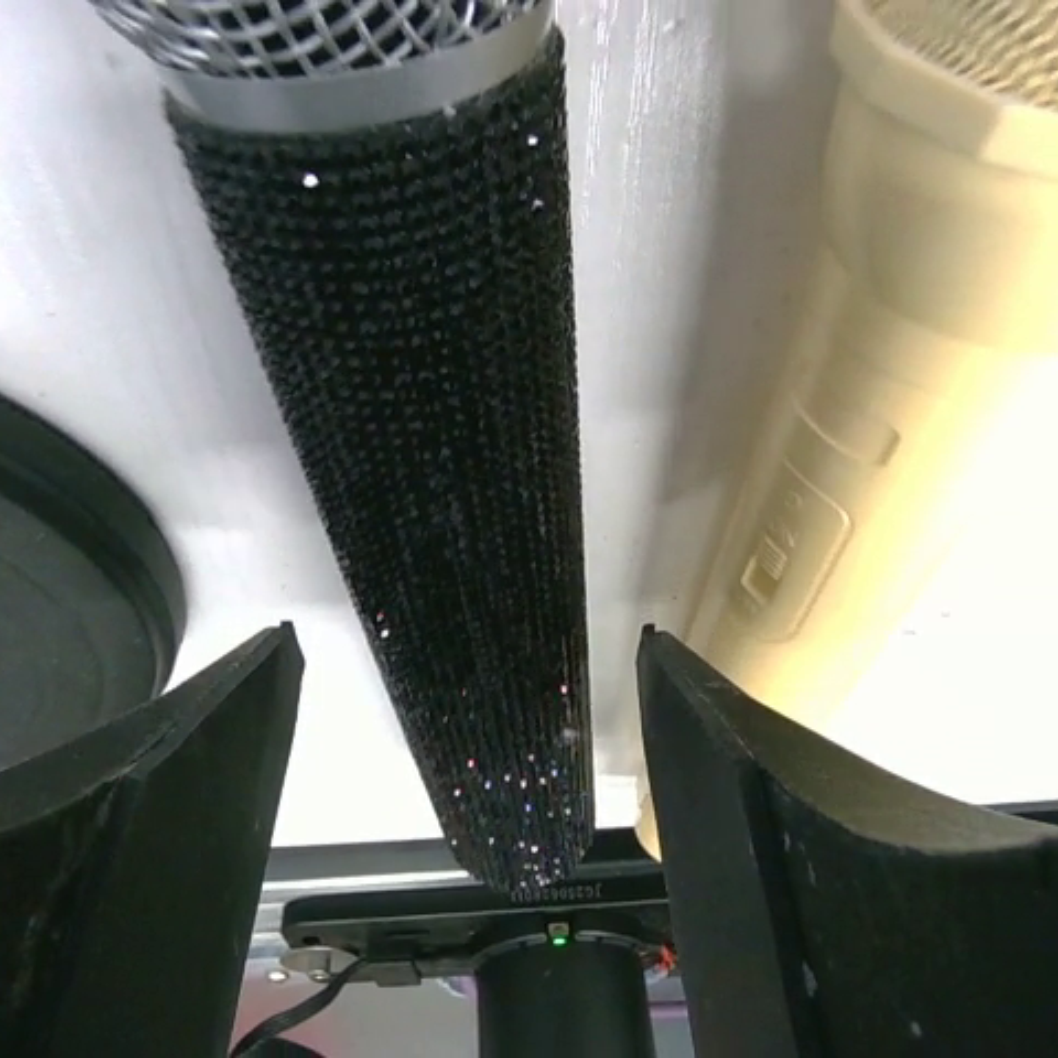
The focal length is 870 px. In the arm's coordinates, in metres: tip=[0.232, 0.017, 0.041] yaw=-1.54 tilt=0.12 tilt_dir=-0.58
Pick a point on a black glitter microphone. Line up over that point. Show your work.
Black glitter microphone: pixel (375, 153)
Where the gripper would land: (469, 648)
Gap right in the picture ≈ -0.005 m
Gap up in the picture ≈ 0.088 m
Picture right, in the arm's axes = (cos(yaw), sin(yaw)) = (cos(-1.54), sin(-1.54)) = (0.031, -1.000)
Picture up, in the arm's axes = (-sin(yaw), cos(yaw)) = (1.000, 0.031)
Move = gap right × picture right + gap up × picture up = -0.005 × (0.031, -1.000) + 0.088 × (1.000, 0.031) = (0.088, 0.008) m
Target = tip + move = (0.232, 0.017) + (0.088, 0.008) = (0.320, 0.025) m
Distance to move = √(0.088² + 0.008²) = 0.088 m
Lined up before the move (within 0.02 m)? 0.088 ≥ 0.02, so no
